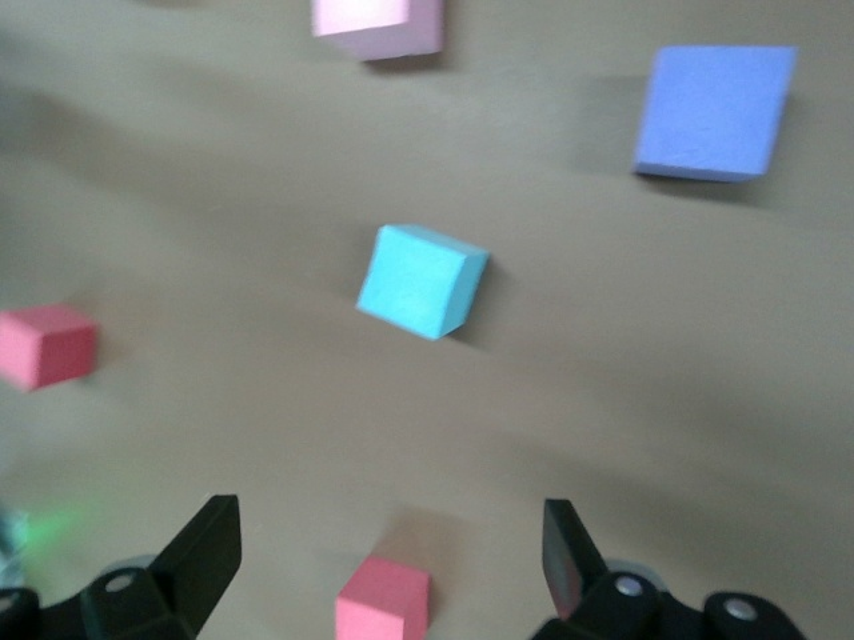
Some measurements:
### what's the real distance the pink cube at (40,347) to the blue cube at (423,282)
~41.4 centimetres

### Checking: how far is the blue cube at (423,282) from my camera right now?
~34.0 centimetres

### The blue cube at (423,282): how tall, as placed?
~6.1 centimetres

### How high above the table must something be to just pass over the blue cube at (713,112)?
~6.6 centimetres

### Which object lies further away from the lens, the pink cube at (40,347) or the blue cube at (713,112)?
the pink cube

